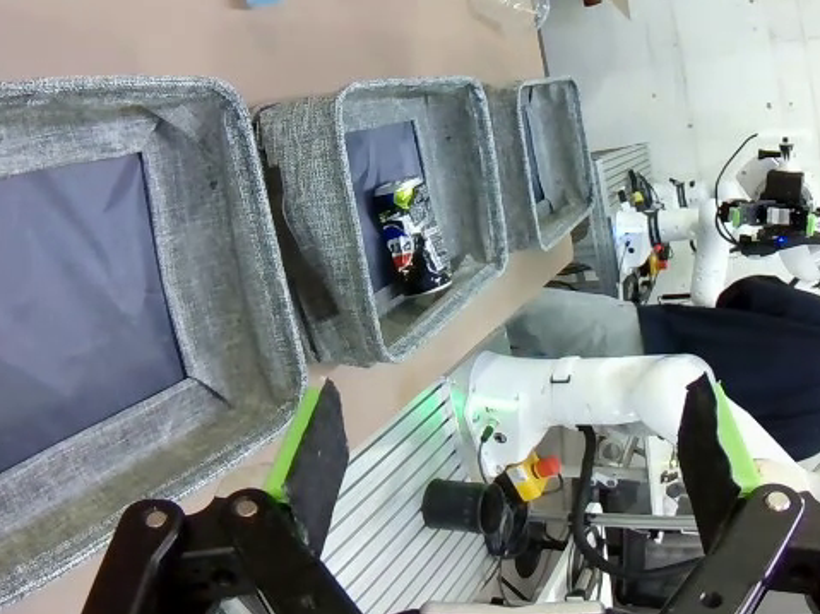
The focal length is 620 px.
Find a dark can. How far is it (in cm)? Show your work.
Location: (406, 216)
Edge pixels: (395, 182), (429, 292)
Span in pixels = sqrt((429 - 395)**2 + (292 - 182)**2) = 115 px
Physical span ~ 10.9 cm
Distance from the camera = focal length * physical span / span in pixels = 620 * 10.9 / 115 = 58.8 cm
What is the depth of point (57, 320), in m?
0.30
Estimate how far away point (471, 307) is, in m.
0.78
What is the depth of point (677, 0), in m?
3.28
